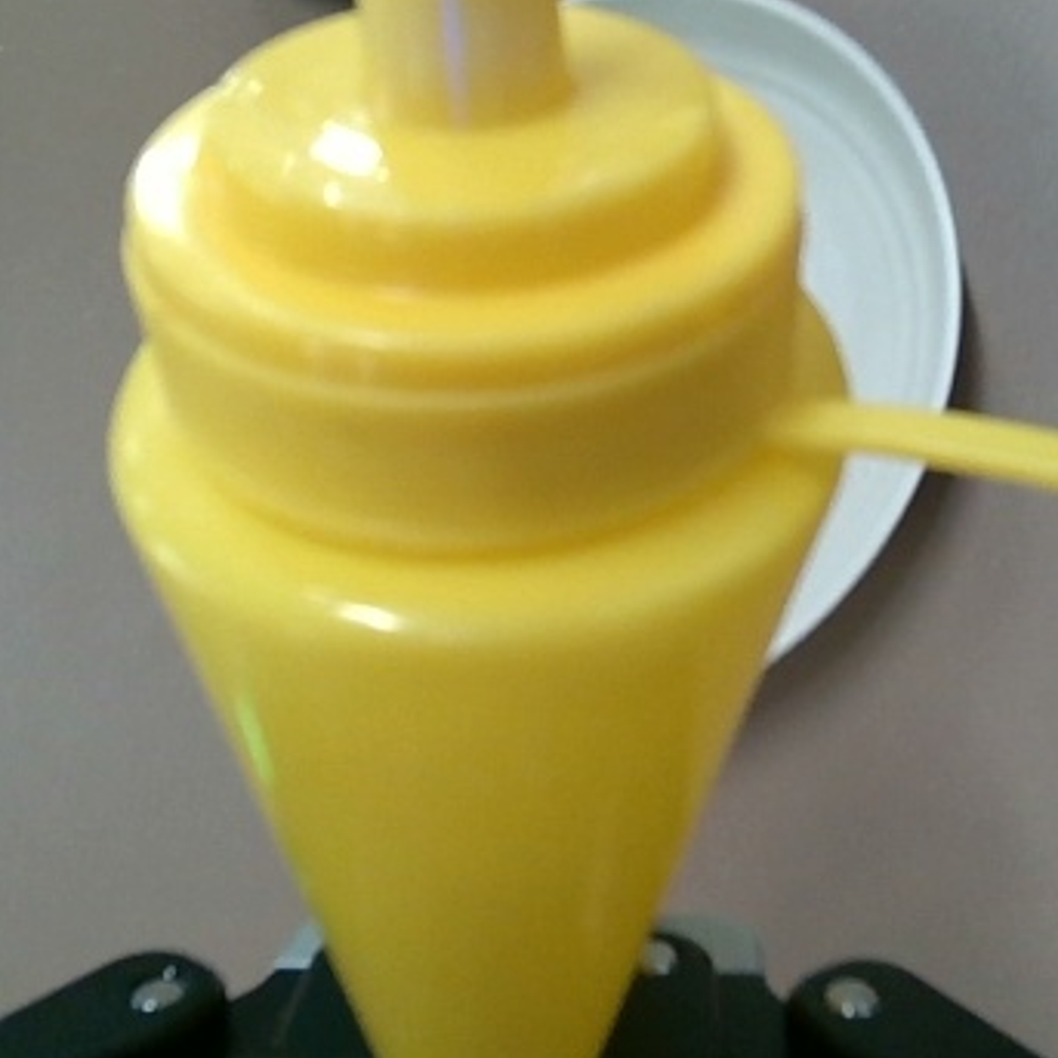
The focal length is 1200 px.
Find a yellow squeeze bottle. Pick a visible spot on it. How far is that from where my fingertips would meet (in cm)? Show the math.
Where the fingertips would meet: at (550, 871), depth ~ 16.4 cm
Yellow squeeze bottle: at (473, 525), depth ~ 6.6 cm
Forward = object depth - fingertip depth = 6.6 - 16.4 = -9.8 cm
Right of the fingertips ~ 0.2 cm
Down from the fingertips ~ -5.5 cm
Total distance = sqrt(forward**2 + right**2 + down**2) = sqrt((-9.8)**2 + 0.2**2 + (-5.5)**2) = 11.2 cm
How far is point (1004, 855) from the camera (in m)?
0.257
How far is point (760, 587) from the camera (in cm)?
7.5
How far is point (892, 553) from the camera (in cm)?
28.3
